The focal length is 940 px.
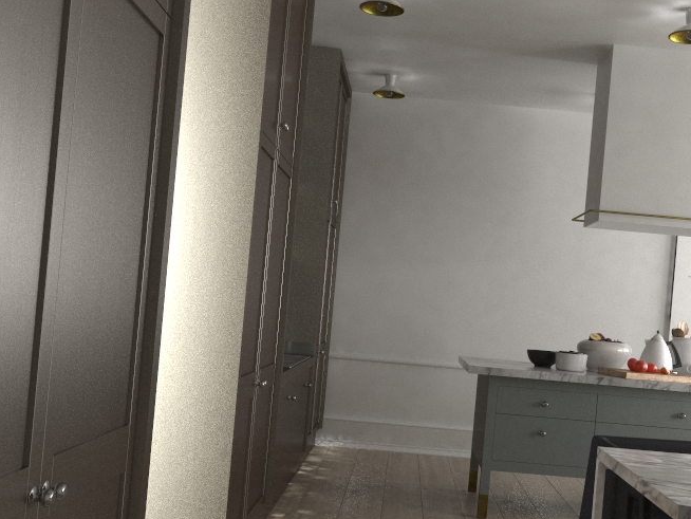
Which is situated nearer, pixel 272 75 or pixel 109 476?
pixel 109 476

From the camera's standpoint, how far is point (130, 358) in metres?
1.82

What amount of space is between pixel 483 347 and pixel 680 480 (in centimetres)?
389

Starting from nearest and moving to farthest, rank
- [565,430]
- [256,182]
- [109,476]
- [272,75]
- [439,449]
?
[109,476] < [256,182] < [272,75] < [565,430] < [439,449]

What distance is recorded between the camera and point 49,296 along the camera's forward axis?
1.37 meters

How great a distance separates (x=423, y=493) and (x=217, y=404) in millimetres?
2291

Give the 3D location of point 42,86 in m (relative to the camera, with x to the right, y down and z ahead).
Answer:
(-0.41, -0.23, 1.32)

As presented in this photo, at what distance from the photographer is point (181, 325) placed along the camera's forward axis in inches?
113

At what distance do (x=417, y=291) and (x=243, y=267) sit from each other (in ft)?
11.4

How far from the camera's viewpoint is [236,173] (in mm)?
2884

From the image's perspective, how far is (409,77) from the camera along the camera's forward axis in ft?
19.1

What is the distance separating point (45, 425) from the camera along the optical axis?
1.39 m

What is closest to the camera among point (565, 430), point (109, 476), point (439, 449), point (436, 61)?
point (109, 476)

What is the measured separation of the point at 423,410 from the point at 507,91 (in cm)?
215

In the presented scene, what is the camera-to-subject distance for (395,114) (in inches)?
249

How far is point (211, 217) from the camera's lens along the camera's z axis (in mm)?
2881

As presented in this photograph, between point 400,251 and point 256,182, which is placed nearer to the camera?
point 256,182

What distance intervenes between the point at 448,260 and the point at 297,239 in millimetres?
1378

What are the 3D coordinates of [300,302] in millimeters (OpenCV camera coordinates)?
(-248, 243, 5251)

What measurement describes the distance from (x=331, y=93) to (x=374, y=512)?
2.33 metres

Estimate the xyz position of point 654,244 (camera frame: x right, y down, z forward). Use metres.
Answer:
(2.08, -0.10, 6.17)

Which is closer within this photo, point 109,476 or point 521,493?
point 109,476

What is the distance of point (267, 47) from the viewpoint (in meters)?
2.90
